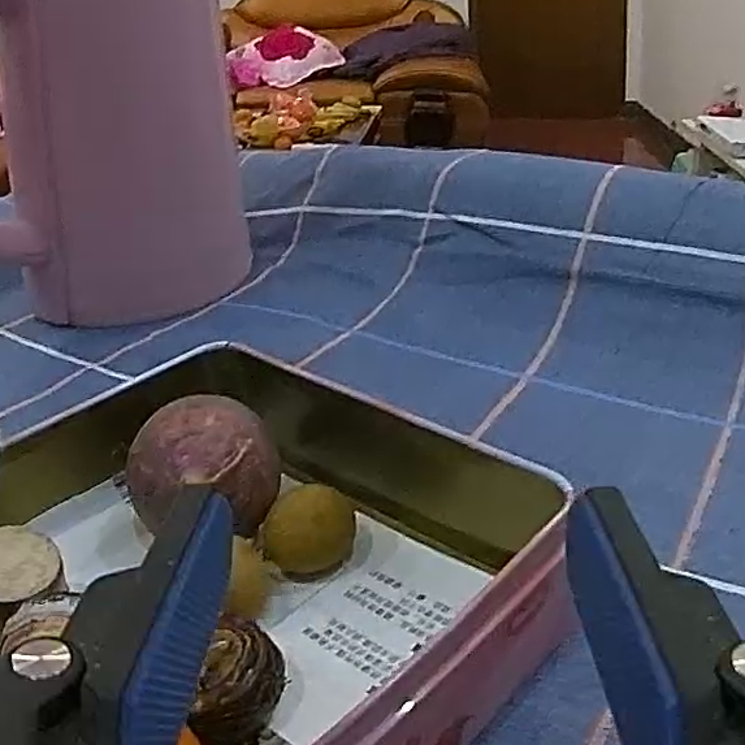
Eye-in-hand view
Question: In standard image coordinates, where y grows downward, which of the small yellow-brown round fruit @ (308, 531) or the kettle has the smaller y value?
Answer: The kettle

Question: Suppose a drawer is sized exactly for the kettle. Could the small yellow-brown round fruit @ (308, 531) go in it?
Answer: Yes

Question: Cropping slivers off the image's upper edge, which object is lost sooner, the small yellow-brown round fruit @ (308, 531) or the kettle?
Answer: The kettle

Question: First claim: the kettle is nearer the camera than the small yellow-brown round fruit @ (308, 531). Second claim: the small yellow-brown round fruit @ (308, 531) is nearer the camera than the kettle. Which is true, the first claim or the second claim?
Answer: The second claim

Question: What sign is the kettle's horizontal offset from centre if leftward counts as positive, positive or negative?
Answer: Positive

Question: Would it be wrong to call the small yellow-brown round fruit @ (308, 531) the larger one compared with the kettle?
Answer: Yes

